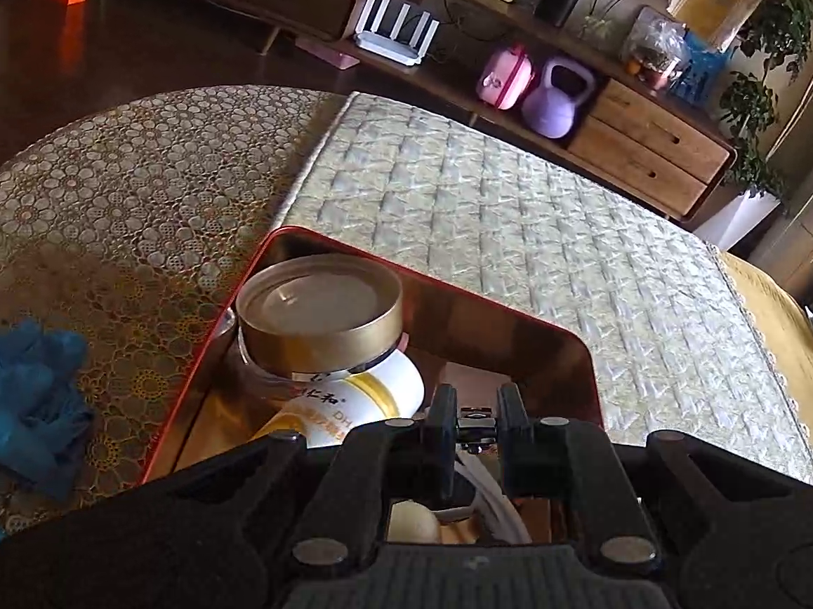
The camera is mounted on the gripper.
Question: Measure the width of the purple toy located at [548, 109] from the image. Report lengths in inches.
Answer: 6 in.

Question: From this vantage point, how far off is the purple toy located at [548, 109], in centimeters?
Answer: 162 cm.

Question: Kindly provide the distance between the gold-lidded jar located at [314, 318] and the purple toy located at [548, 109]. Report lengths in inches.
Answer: 61 in.

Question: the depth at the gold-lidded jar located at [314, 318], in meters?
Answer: 0.21 m.

